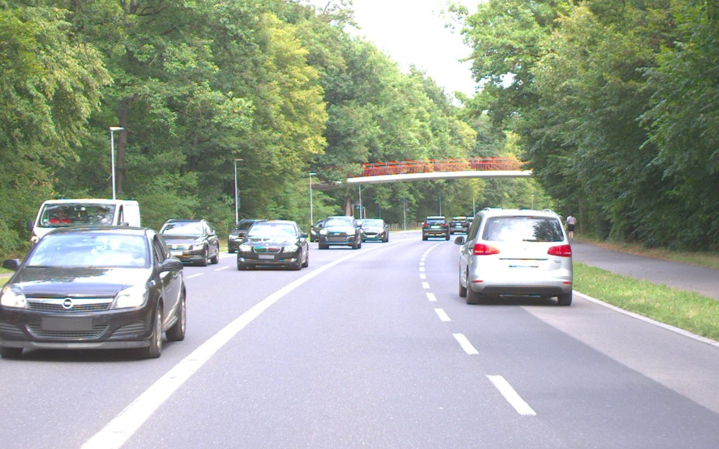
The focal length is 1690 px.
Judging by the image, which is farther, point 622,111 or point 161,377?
point 622,111

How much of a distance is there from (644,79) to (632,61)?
8.29 feet

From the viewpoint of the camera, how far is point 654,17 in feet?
182

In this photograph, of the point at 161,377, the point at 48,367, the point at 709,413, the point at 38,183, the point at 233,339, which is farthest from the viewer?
the point at 38,183

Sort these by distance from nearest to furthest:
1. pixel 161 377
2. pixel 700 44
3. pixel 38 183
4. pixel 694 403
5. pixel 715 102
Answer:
pixel 694 403, pixel 161 377, pixel 715 102, pixel 700 44, pixel 38 183

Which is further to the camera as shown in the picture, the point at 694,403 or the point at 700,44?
the point at 700,44

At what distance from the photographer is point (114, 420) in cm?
1272

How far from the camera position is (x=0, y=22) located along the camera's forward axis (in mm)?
50833

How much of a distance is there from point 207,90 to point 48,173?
7912 mm

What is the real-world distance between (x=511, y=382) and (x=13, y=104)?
3611cm

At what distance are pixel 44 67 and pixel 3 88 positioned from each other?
6.55 m

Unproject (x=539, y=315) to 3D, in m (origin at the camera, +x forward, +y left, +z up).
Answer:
(26.86, -2.86, -1.43)

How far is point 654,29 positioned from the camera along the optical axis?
54704 millimetres

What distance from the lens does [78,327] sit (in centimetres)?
1823

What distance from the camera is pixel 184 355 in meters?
18.9

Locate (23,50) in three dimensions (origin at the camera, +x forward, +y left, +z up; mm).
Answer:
(50424, 10032, 5160)

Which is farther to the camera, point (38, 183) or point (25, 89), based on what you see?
point (38, 183)

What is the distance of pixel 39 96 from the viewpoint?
6024 centimetres

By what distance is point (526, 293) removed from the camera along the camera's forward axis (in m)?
28.5

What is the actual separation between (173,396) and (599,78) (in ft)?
143

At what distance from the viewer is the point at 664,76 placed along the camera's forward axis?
4703 cm

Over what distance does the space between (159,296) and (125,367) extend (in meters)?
1.42

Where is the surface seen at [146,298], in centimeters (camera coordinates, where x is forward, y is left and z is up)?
(1854, 234, -81)
